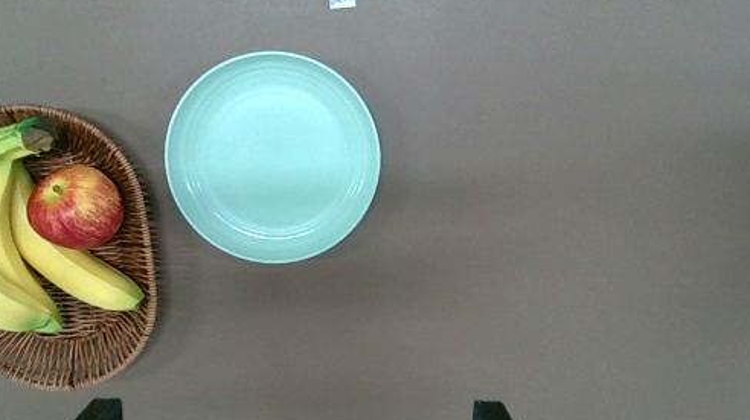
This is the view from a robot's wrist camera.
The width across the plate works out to 200 mm.
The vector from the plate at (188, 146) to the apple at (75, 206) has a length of 113 mm.
